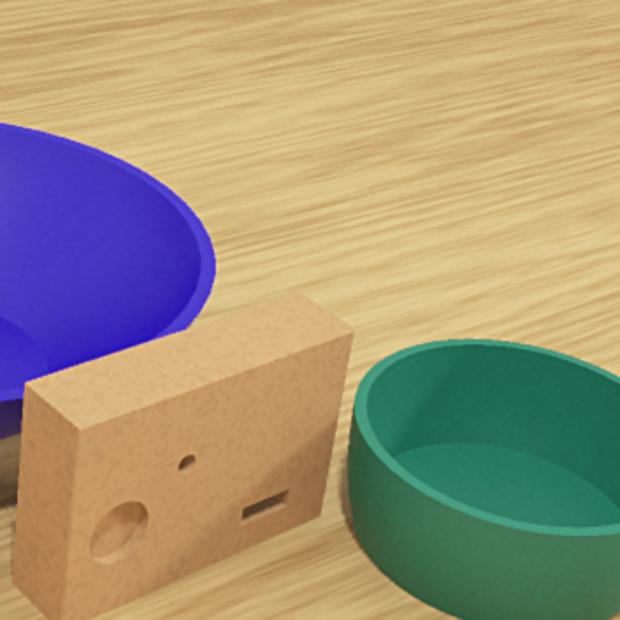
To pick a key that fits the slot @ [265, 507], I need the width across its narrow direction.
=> 6 mm.
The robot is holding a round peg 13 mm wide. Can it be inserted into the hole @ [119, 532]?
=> Yes.
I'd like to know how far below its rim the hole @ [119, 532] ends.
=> 3 mm.
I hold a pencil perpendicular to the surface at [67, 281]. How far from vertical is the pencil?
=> 42 degrees.
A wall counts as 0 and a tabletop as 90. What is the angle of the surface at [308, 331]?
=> 90 degrees.
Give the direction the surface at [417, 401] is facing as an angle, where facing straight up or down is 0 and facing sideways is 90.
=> 83 degrees.
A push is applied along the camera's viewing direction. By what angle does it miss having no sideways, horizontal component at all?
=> 61 degrees.
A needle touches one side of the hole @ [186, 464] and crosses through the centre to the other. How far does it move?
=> 6 mm.
